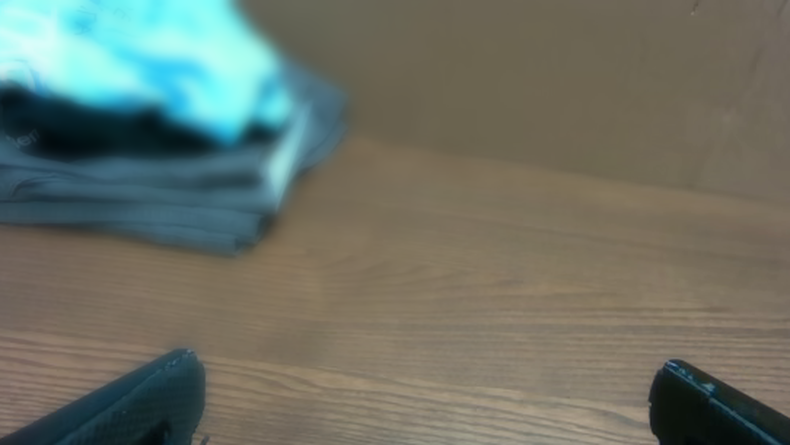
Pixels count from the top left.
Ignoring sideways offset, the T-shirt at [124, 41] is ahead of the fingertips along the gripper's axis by 33 cm.
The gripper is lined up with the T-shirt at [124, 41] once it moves 25 cm left and 3 cm up.
